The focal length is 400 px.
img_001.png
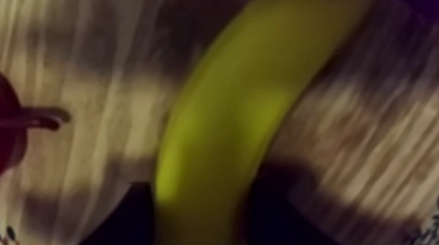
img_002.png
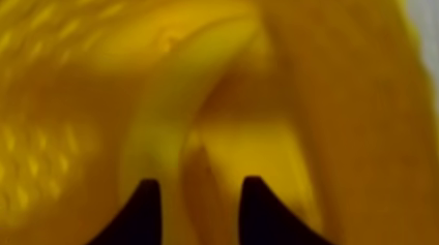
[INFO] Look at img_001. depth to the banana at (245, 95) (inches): 5
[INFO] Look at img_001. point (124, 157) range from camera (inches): 7
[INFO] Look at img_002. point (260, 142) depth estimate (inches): 9
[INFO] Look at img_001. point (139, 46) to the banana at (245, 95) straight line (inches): 2
